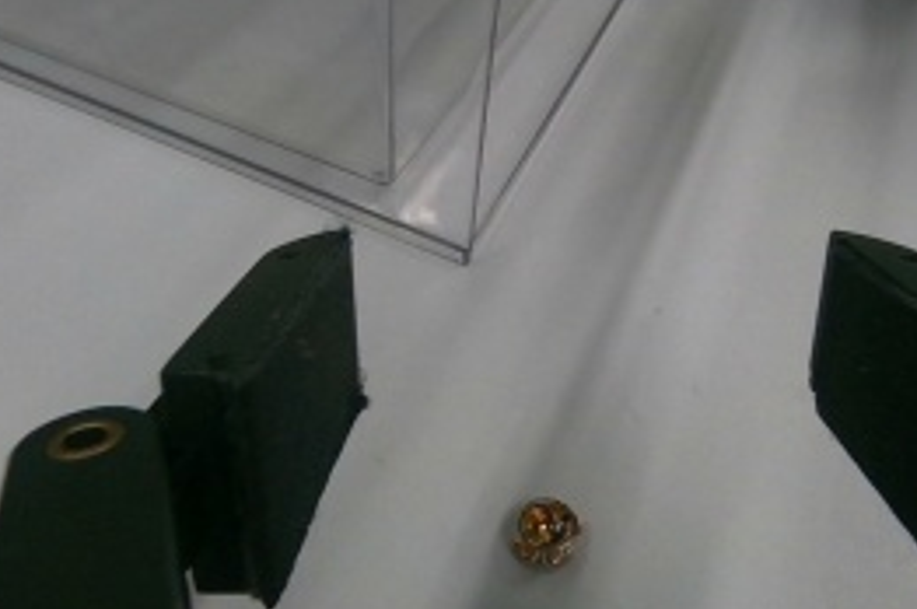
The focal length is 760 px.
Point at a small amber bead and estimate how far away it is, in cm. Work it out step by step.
Position in the image: (544, 533)
Endpoints: (546, 498), (546, 568)
Size in pixels = 568 - 498 = 70 px
Physical size: about 1.3 cm
Depth = focal length * physical size / size in pixels = 760 * 1.3 / 70 = 14.1 cm
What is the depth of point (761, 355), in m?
0.180
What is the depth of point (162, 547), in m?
0.051
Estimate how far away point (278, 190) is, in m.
0.194
